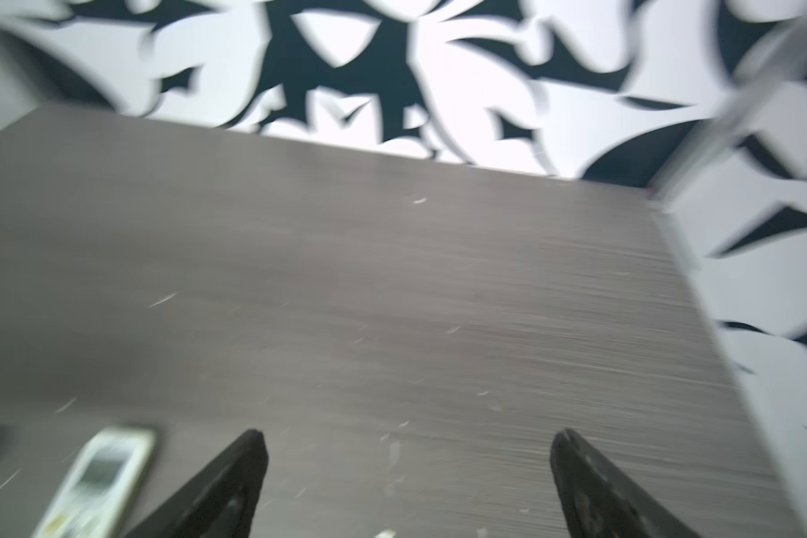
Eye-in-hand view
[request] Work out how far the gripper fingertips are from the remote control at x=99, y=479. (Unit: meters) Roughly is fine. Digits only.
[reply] 0.33
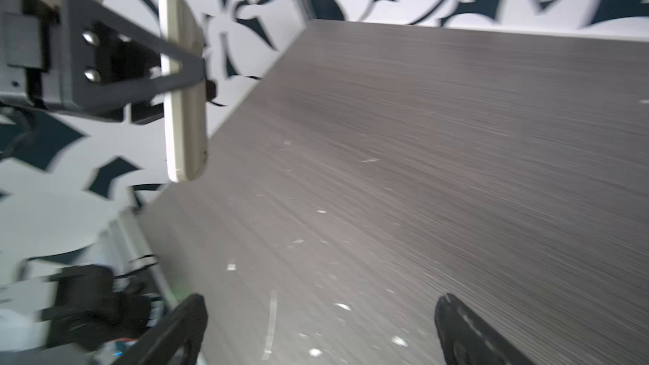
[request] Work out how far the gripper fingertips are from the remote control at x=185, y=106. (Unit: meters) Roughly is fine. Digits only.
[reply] 0.17
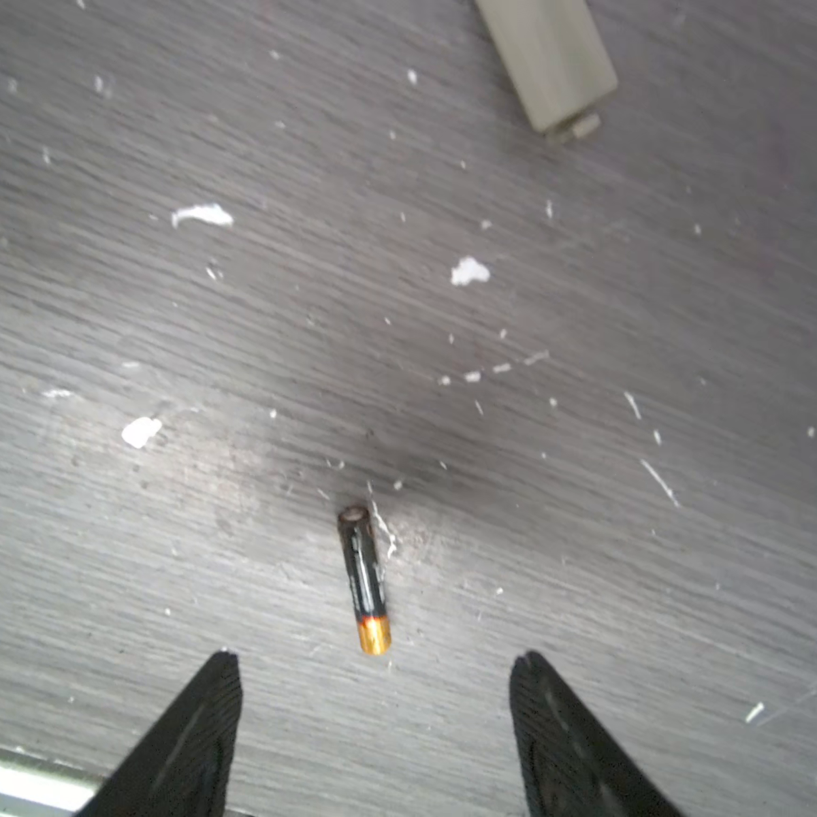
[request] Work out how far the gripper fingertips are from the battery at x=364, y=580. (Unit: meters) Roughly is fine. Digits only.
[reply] 0.05
